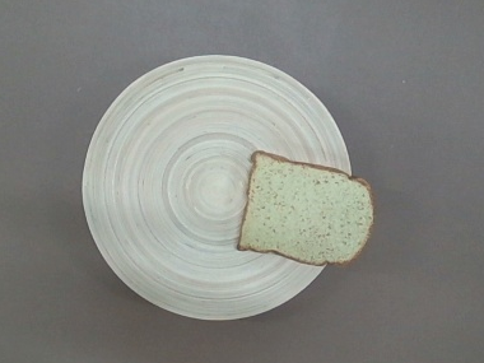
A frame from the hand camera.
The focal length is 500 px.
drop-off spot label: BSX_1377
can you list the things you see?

a slice of bread, a round plate, a grey surface

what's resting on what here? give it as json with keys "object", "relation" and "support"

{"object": "slice of bread", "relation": "on", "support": "round plate"}

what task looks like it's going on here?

it looks like a slice of bread is being placed on or picked up from a plate.

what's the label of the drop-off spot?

BSX_1377

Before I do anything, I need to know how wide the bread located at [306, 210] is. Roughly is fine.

Just about 14 centimeters.

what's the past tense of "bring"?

brought

